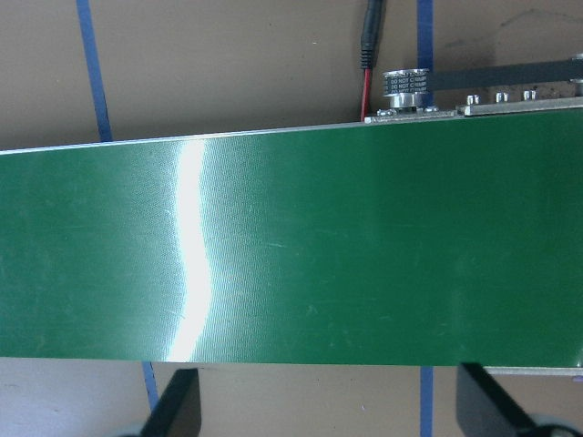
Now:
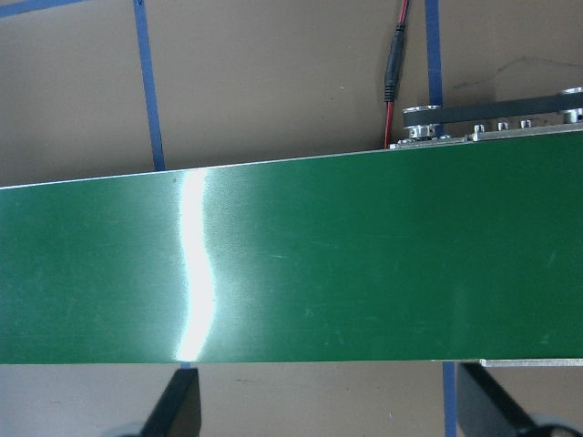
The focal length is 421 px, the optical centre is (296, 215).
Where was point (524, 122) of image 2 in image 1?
[527, 93]
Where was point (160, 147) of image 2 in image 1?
[105, 111]
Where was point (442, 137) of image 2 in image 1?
[427, 110]
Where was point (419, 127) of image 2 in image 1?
[402, 96]
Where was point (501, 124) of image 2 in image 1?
[500, 94]
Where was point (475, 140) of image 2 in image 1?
[466, 115]
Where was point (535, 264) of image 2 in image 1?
[529, 263]
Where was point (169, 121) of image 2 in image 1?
[114, 81]
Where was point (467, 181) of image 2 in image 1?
[455, 165]
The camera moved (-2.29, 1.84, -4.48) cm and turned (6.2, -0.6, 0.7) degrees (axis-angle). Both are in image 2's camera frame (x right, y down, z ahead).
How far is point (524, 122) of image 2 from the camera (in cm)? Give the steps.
Match in image 1: (527, 93)
Lens distortion: small
Corrected for the turn = (527, 93) rotated by (-6.2, 0.6, -0.7) degrees = (526, 138)
Parallax in y = 138 − 122 = 16 px
Pixels from centre = 138 − 215 = -77 px
Depth = (focal length × move down − pixels from centre × move ahead) ÷ parallax = (421 × 1.84 − (-77) × (-4.48)) ÷ 16 = (774.64 − 344.96) ÷ 16 = 429.68 ÷ 16 = 26.9 cm
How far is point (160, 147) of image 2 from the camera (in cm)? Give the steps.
Match in image 1: (105, 111)
Lens distortion: small
Corrected for the turn = (105, 111) rotated by (-6.2, 0.6, -0.7) degrees = (113, 161)
Parallax in x = 113 − 160 = -47 px
Pixels from centre = 113 − 296 = -183 px
Depth = (focal length × move right − pixels from centre × move ahead) ÷ parallax = (421 × (-2.29) − (-183) × (-4.48)) ÷ (-47) = (-964.09 − 819.84) ÷ (-47) = -1783.93 ÷ (-47) = 38.0 cm
